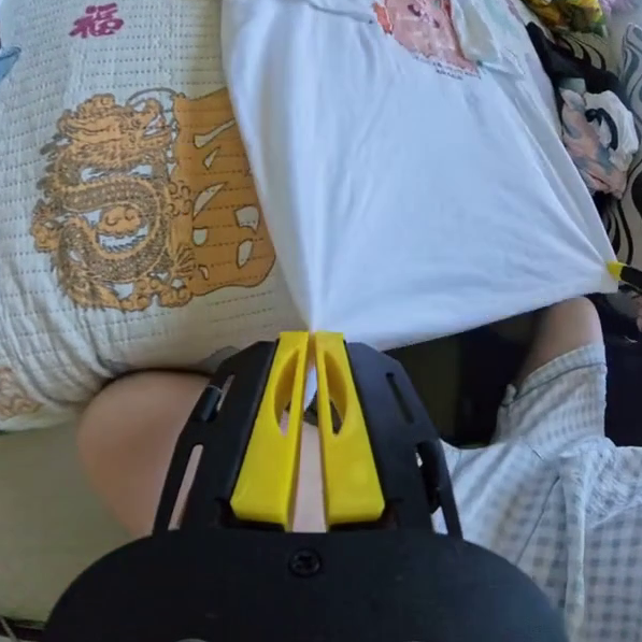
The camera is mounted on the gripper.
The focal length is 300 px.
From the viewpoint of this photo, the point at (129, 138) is 20 cm away.
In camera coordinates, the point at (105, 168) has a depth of 19 cm.
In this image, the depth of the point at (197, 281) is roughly 24 cm.
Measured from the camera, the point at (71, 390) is 21 cm away.
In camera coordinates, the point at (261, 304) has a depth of 27 cm.
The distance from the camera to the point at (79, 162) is 18 cm.
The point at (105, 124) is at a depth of 18 cm.
